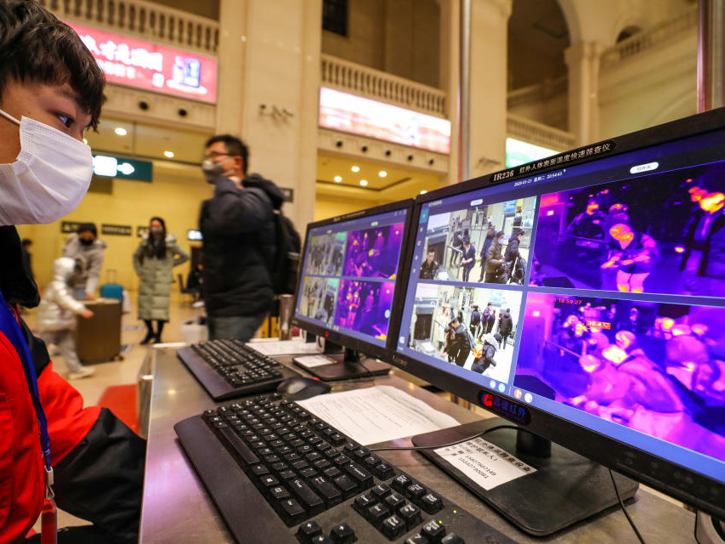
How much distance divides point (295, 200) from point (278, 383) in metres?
4.35

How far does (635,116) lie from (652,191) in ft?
29.4

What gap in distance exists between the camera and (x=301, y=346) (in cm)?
142

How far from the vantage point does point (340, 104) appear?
544cm

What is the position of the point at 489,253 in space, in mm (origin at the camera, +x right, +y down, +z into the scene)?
(215, -31, 626)

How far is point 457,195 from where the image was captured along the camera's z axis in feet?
2.35

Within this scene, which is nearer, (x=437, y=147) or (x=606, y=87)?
(x=437, y=147)

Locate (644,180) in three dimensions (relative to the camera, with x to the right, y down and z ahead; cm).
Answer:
(33, -11, 44)

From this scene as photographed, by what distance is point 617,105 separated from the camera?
757 cm

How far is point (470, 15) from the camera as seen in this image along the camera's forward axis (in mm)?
1268

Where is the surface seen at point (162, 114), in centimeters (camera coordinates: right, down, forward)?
(-239, -188, 443)

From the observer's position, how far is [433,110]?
6459mm

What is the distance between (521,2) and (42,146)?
10461 millimetres

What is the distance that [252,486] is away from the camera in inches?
18.5

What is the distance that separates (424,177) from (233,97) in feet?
12.8

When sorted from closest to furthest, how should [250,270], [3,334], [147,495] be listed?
[147,495] < [3,334] < [250,270]

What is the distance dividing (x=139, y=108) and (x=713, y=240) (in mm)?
5266

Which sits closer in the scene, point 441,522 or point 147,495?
point 441,522

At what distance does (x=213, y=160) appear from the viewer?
1895mm

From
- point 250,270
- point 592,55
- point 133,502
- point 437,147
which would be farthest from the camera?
point 592,55

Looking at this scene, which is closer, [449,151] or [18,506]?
[18,506]

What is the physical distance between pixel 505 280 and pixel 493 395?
177mm

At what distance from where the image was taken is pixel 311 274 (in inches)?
50.6
